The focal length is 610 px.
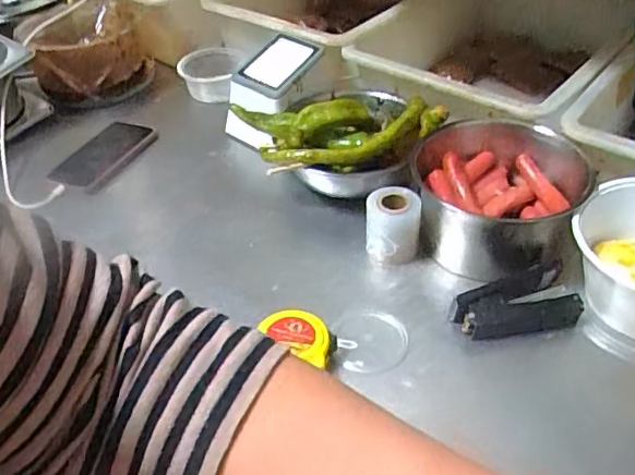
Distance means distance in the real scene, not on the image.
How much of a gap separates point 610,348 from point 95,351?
477mm

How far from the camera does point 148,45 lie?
95.4 centimetres

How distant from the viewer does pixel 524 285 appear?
0.587 meters

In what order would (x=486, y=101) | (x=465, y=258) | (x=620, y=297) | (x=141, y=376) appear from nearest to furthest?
(x=141, y=376), (x=620, y=297), (x=465, y=258), (x=486, y=101)

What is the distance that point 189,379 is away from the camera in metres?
0.236

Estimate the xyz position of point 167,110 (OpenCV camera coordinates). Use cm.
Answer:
(-22.1, -18.8, 90.4)

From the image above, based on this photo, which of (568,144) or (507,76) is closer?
(568,144)

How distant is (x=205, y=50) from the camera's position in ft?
3.045

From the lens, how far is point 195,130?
860 millimetres

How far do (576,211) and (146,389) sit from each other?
44.2cm

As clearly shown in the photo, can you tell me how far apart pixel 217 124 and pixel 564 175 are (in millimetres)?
473

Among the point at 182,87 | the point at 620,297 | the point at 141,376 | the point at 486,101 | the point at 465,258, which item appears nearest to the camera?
the point at 141,376

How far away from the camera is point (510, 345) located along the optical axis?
0.560m

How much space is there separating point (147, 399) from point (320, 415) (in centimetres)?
6.7

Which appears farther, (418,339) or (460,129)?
(460,129)

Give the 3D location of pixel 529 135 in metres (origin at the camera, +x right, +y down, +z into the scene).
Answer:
(0.229, -0.110, 0.661)

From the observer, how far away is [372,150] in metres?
0.662

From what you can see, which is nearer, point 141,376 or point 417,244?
point 141,376

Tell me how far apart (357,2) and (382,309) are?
0.625 metres

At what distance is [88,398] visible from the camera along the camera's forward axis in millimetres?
238

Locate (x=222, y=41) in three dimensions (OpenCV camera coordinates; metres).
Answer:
(-0.144, -0.295, 0.922)

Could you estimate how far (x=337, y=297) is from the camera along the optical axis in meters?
0.607

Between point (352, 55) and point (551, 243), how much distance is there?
35.4 centimetres
